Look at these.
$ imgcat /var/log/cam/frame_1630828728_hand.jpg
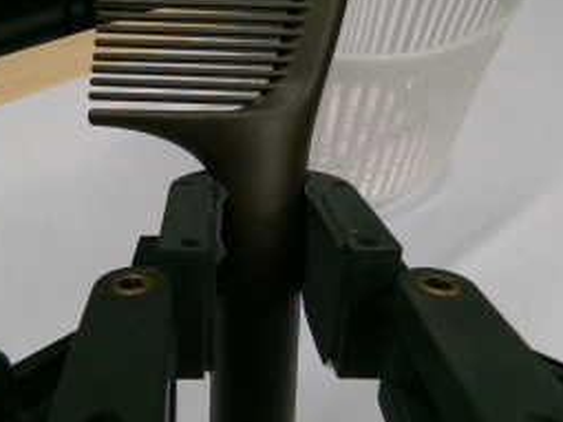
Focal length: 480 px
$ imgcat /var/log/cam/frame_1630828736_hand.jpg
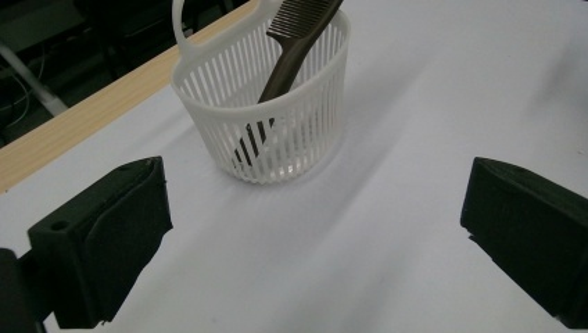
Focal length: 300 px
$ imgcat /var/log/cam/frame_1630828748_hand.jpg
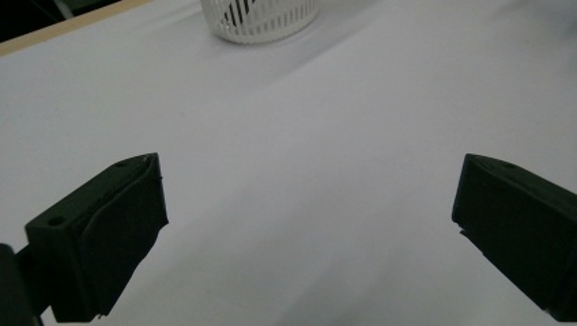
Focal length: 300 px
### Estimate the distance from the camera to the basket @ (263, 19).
About 10.6 inches

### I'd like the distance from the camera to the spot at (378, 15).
About 12.5 inches

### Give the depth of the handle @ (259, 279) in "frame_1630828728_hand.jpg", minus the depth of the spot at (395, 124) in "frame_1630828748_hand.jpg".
-4.5 inches

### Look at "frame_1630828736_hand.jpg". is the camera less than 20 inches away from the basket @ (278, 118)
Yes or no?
Yes

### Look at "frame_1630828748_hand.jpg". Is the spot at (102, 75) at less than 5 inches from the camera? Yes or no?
No

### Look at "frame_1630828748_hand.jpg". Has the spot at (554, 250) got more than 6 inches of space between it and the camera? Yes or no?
No

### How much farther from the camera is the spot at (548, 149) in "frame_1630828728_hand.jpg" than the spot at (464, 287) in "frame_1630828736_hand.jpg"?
4.6 inches

